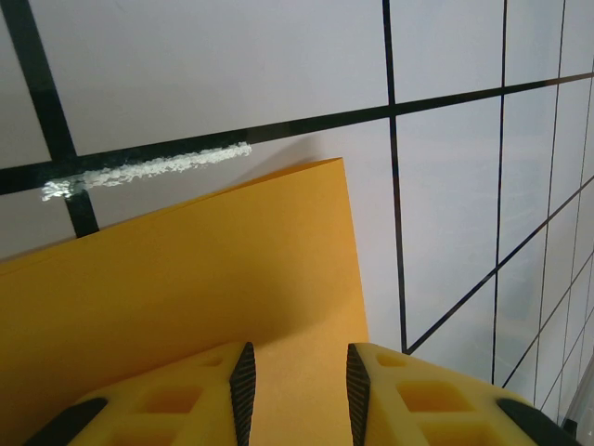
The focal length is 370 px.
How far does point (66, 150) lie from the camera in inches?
2.49

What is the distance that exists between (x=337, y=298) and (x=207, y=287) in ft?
0.147

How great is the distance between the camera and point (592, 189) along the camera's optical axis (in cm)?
37.8

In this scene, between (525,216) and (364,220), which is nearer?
(364,220)

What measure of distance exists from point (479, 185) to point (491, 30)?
7.2 centimetres

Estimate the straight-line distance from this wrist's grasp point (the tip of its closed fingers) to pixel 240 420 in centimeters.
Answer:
2.2

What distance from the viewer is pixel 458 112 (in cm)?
15.7

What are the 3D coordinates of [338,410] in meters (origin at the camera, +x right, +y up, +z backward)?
(0.014, -0.061, -0.120)

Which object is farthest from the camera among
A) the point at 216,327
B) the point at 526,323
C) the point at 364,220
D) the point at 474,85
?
the point at 526,323

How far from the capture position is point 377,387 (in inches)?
2.64

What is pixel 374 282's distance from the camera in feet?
0.433

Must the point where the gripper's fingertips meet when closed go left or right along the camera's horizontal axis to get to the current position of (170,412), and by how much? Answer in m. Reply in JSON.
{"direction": "left", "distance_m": 0.025}

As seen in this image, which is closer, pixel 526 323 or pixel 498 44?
pixel 498 44

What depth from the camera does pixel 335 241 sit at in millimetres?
108

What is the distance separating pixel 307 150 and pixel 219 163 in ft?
0.092

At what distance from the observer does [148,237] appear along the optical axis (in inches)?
2.87

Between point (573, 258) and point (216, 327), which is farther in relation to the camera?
point (573, 258)

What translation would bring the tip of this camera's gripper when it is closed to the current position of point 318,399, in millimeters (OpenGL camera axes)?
(6, -19, -18)

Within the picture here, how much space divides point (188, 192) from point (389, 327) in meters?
0.099

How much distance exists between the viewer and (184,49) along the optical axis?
7.5 centimetres

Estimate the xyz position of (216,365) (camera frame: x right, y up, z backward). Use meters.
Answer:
(-0.017, -0.030, -0.078)

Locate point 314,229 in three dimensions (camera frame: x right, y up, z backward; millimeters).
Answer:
(5, -1, -102)

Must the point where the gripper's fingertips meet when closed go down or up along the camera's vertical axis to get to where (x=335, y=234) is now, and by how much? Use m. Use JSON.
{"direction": "up", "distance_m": 0.031}

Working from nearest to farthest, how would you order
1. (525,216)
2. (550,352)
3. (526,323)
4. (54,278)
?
(54,278) < (525,216) < (526,323) < (550,352)

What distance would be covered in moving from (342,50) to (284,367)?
91 mm

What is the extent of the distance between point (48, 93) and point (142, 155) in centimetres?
1.8

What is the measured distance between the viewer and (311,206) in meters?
0.100
